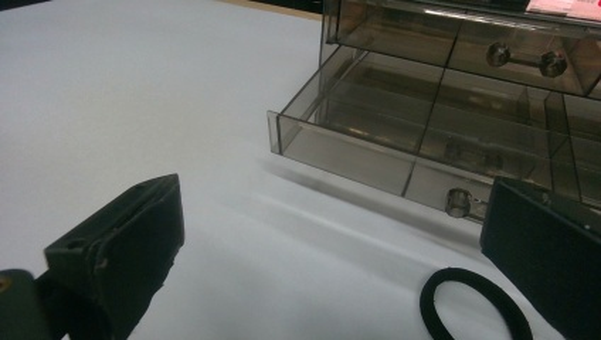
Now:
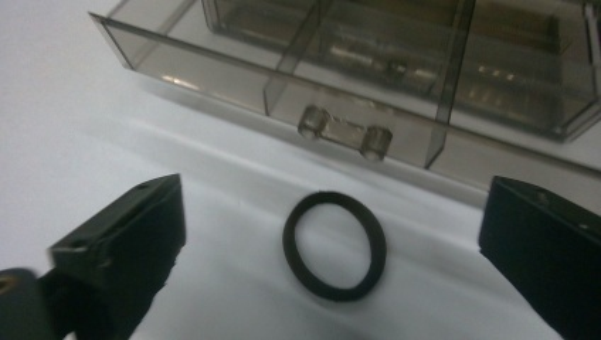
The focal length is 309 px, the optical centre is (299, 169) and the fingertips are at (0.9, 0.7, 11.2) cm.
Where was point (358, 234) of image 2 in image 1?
[492, 313]
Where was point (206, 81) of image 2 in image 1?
[339, 164]
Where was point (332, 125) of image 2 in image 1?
[475, 205]
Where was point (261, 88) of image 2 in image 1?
[408, 172]
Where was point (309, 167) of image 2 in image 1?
[427, 246]
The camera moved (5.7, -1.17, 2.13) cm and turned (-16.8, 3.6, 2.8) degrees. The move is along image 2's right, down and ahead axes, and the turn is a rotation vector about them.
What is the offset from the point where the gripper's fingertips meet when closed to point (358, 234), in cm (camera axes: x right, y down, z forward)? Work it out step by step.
Match in image 1: (492, 313)
Lens distortion: small
Without the rotation = (492, 313) rotated by (16.8, -3.6, -2.8) degrees = (456, 203)
Shift in x = 456 − 358 = 98 px
Pixels from centre = 456 − 299 = 157 px
Depth = (focal length × move right − pixels from centre × move ahead) ÷ shift = (309 × 5.7 − 157 × 2.13) ÷ 98 = (1761.3 − 334.41) ÷ 98 = 1426.89 ÷ 98 = 14.6 cm
Right of the camera = (x − centre x) × depth ÷ focal length = (358 − 299) × 14.6 ÷ 309 = 2.8 cm
Down from the camera = (y − centre y) × depth ÷ focal length = (234 − 169) × 14.6 ÷ 309 = 3.1 cm
From the fingertips = (right, down, depth) − fingertips = (2.8, 3.1, 14.6) − (0.9, 0.7, 11.2) = (1.9, 2.4, 3.4) cm
Between the fingers? no
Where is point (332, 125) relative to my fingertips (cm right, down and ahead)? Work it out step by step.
Match in image 1: (475, 205)
Lens distortion: small
Without the rotation = (475, 205) rotated by (16.8, -3.6, -2.8) degrees = (451, 106)
Shift in x = 451 − 332 = 119 px
Pixels from centre = 451 − 299 = 152 px
Depth = (focal length × move right − pixels from centre × move ahead) ÷ shift = (309 × 5.7 − 152 × 2.13) ÷ 119 = (1761.3 − 323.76) ÷ 119 = 1437.54 ÷ 119 = 12.1 cm
Right of the camera = (x − centre x) × depth ÷ focal length = (332 − 299) × 12.1 ÷ 309 = 1.3 cm
Down from the camera = (y − centre y) × depth ÷ focal length = (125 − 169) × 12.1 ÷ 309 = -1.7 cm
From the fingertips = (right, down, depth) − fingertips = (1.3, -1.7, 12.1) − (0.9, 0.7, 11.2) = (0.4, -2.4, 0.9) cm
Between the fingers? no
